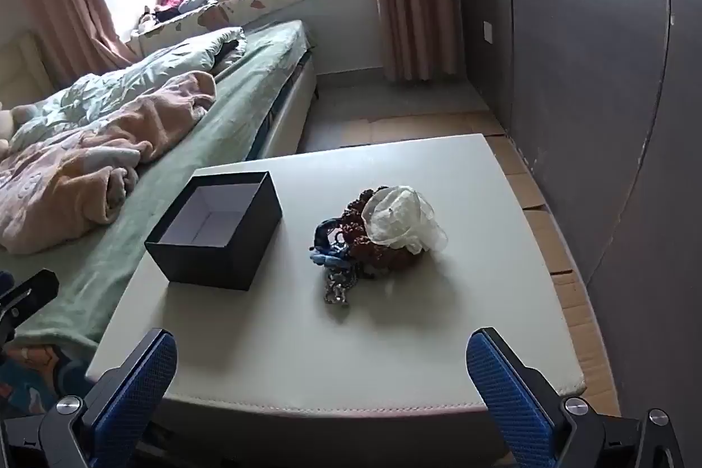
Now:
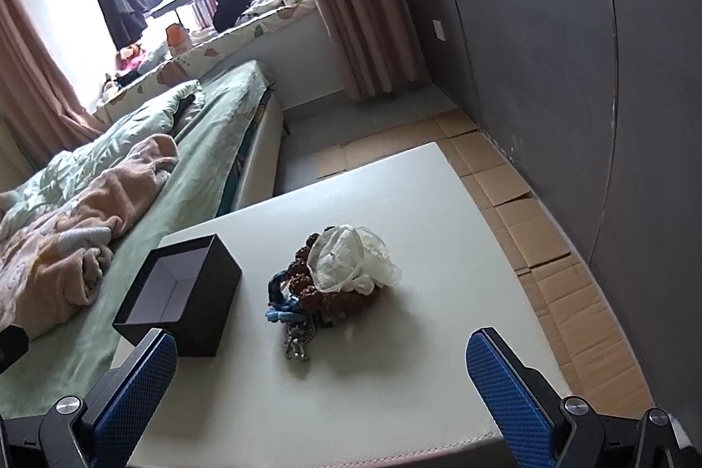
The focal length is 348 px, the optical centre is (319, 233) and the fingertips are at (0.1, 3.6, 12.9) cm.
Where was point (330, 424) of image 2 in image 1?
[366, 370]
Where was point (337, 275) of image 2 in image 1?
[393, 230]
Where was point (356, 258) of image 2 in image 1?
[412, 218]
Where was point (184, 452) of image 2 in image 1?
[207, 382]
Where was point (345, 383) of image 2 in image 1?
[383, 333]
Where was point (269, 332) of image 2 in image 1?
[307, 276]
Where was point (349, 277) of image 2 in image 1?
[404, 234]
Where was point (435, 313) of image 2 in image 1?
[473, 284]
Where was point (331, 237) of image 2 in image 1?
[388, 195]
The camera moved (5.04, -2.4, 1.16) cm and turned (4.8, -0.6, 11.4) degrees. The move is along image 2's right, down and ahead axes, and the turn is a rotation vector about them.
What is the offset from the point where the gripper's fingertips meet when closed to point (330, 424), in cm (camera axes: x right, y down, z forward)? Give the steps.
In image 1: (366, 370)
Lens distortion: significant, but it mostly cancels in the depth
Corrected for the turn = (366, 370) rotated by (-4.8, 0.6, -11.4) degrees = (402, 392)
Shift in x = 402 - 330 = 72 px
Pixels from centre = 402 - 319 = 83 px
Depth = (focal length · move right - pixels from centre · move ahead) / shift = (348 · 5.04 - 83 · 1.16) / 72 = (1753.92 - 96.28) / 72 = 1657.64 / 72 = 23.0 cm
Right of the camera ≈ 0.8 cm
Down from the camera ≈ 14.2 cm
From the fingertips = (right, down, depth) - fingertips = (0.8, 14.2, 23.0) - (0.1, 3.6, 12.9) = (0.7, 10.6, 10.1) cm
Between the fingers? no
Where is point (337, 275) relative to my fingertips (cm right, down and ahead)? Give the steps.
In image 1: (393, 230)
Lens distortion: small
Corrected for the turn = (393, 230) rotated by (-4.8, 0.6, -11.4) degrees = (398, 244)
Shift in x = 398 - 337 = 61 px
Pixels from centre = 398 - 319 = 79 px
Depth = (focal length · move right - pixels from centre · move ahead) / shift = (348 · 5.04 - 79 · 1.16) / 61 = (1753.92 - 91.64) / 61 = 1662.28 / 61 = 27.3 cm
Right of the camera = (x - centre x) · depth / focal length = (337 - 319) · 27.3 / 348 = 1.4 cm
Down from the camera = (y - centre y) · depth / focal length = (275 - 233) · 27.3 / 348 = 3.3 cm
From the fingertips = (right, down, depth) - fingertips = (1.4, 3.3, 27.3) - (0.1, 3.6, 12.9) = (1.3, -0.3, 14.4) cm
Between the fingers? no
